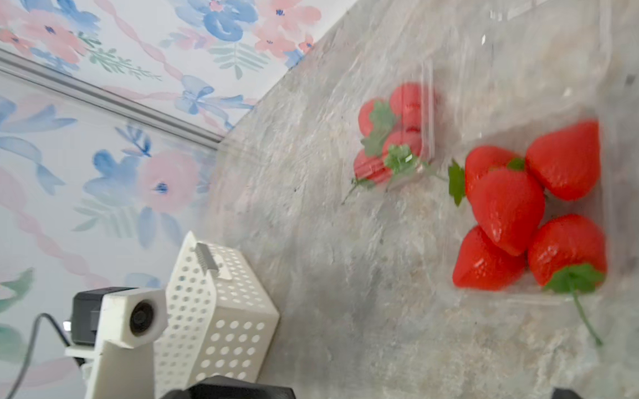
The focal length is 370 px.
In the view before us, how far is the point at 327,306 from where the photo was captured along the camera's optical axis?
0.376 meters

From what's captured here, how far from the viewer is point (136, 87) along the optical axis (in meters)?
0.840

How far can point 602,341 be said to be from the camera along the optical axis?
0.165 meters

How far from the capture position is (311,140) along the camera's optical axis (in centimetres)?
49.8

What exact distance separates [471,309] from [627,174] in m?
0.117

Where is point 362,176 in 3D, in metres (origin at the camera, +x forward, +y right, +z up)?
(0.331, 0.040, 0.019)

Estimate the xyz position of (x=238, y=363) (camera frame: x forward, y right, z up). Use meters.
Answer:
(0.445, -0.088, -0.174)

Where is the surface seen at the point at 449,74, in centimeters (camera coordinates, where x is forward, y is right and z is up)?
(30.1, 11.1, 9.8)

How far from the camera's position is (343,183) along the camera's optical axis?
40.4 cm

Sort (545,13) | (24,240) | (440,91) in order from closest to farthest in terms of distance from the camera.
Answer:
(545,13), (440,91), (24,240)

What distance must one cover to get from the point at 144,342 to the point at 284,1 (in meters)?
0.495

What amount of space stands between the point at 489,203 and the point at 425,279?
0.343 ft

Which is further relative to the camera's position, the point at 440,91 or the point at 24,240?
the point at 24,240

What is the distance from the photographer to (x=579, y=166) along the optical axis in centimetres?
16.6

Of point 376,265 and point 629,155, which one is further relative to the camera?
point 376,265

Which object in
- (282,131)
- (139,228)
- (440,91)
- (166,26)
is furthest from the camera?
(139,228)

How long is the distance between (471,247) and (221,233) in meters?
0.583

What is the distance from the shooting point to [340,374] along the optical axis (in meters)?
0.334

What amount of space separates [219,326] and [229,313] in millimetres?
16

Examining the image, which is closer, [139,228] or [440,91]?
[440,91]

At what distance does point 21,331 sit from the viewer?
71.5cm

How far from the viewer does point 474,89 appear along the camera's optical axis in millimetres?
274

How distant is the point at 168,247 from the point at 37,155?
27.9cm
